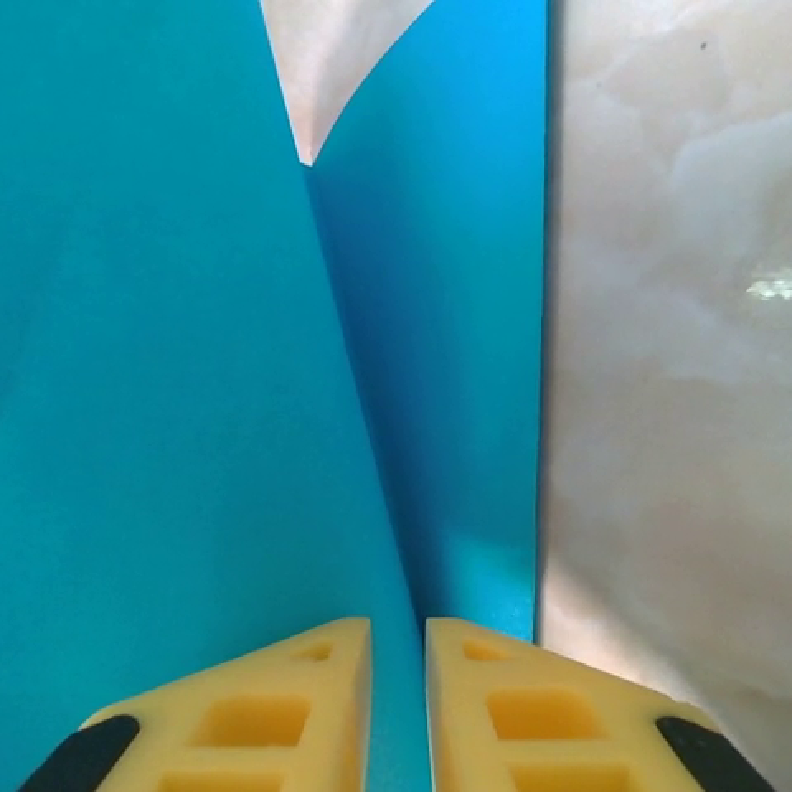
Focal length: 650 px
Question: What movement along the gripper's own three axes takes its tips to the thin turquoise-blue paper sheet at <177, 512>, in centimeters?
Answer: 3.0 cm to the left, 2.2 cm up and 0.2 cm forward

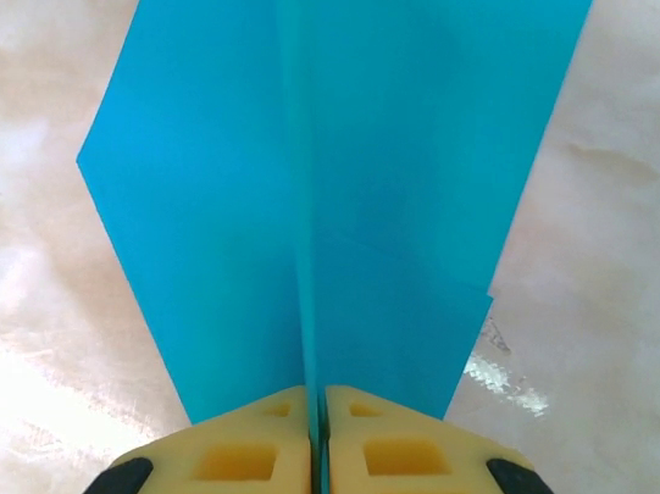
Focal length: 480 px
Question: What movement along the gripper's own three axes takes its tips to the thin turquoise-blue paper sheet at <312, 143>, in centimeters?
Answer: 0.2 cm to the left, 4.3 cm up and 3.3 cm forward

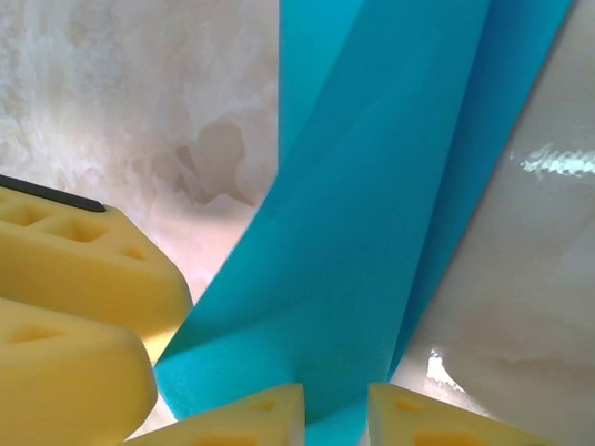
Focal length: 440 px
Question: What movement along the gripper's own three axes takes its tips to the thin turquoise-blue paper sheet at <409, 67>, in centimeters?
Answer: 1.4 cm to the right, 6.6 cm up and 2.0 cm forward

